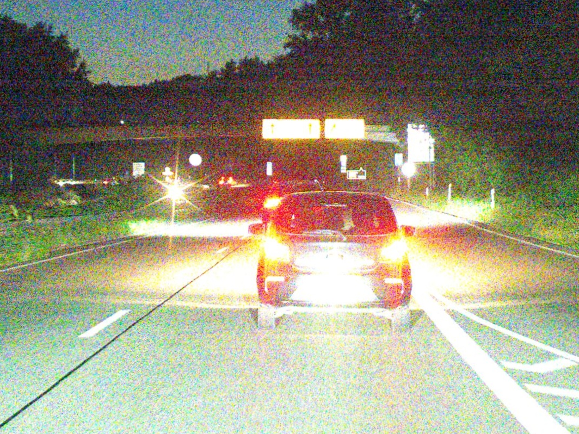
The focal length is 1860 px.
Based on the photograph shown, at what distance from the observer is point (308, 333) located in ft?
63.4

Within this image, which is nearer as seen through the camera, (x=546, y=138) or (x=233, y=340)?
(x=233, y=340)

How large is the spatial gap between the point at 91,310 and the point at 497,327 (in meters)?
5.21

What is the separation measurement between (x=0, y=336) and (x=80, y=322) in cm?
192

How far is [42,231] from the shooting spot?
42139 mm

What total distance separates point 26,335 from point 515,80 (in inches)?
2386

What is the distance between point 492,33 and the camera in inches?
3021

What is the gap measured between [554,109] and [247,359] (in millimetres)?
49399

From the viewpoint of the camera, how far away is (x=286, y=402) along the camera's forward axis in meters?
13.3

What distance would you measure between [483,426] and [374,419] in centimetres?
74

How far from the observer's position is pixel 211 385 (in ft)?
46.9

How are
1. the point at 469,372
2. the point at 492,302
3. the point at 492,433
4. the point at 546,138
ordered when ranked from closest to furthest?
the point at 492,433, the point at 469,372, the point at 492,302, the point at 546,138

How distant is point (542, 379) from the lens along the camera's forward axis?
15.2 m

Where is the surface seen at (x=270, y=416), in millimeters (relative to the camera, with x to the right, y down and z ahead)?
(-127, 1324, 12473)

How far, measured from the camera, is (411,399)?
1363cm

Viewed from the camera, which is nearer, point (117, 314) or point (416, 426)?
point (416, 426)

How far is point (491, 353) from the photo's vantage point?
57.1 ft

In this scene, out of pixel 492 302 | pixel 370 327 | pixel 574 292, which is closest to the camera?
pixel 370 327

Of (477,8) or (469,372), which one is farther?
(477,8)

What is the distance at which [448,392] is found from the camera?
14.1 metres

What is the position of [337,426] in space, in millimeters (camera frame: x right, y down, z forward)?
(302, 1329, 11919)

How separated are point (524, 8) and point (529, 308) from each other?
184 feet

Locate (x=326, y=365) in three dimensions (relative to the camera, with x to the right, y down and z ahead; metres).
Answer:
(0.32, 1.27, 16.01)
